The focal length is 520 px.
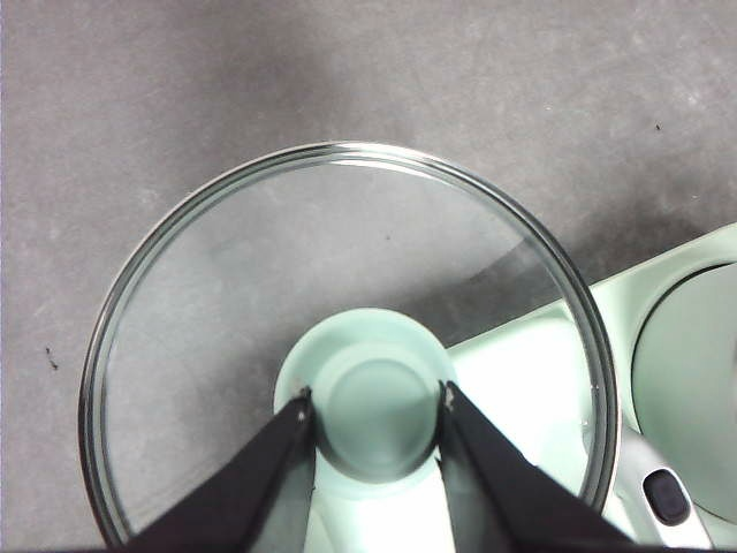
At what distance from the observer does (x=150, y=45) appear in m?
0.38

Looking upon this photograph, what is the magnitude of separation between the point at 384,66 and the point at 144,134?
0.585 ft

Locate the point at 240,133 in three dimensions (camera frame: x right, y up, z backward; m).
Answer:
(-0.097, 0.102, -0.372)

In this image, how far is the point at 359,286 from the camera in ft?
1.19

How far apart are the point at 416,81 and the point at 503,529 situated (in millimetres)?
364

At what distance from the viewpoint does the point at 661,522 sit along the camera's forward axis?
0.23 metres

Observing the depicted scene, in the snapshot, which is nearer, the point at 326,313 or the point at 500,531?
the point at 500,531

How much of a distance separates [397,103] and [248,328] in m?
0.20

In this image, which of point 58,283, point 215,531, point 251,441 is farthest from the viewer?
point 58,283

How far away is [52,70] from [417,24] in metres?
0.26

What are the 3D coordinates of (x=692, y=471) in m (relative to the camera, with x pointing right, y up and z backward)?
(0.164, -0.101, -0.273)

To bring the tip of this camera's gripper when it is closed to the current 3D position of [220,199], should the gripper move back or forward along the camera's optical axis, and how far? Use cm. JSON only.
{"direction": "forward", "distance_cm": 3.4}

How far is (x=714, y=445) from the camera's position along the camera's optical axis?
0.25 metres

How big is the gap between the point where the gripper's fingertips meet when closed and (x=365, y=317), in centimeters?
2.0

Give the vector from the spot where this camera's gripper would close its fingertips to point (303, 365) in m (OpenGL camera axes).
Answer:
(-0.019, 0.008, -0.003)

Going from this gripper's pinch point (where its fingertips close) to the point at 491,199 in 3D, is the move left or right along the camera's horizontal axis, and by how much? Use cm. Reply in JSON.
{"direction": "right", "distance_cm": 3.5}

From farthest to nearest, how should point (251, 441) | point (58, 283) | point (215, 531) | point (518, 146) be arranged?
point (518, 146) → point (58, 283) → point (251, 441) → point (215, 531)

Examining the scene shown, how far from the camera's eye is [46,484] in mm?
326

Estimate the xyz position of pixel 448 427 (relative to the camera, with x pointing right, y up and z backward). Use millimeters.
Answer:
(14, -30, -105)

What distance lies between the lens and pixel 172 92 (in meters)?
0.37

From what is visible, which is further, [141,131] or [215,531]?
[141,131]

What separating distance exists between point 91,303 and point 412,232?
0.22 m

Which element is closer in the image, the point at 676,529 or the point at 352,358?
the point at 352,358

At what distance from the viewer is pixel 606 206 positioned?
0.39m

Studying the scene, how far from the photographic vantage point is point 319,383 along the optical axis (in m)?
0.12

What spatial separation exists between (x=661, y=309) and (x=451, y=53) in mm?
235

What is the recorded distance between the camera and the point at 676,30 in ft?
1.36
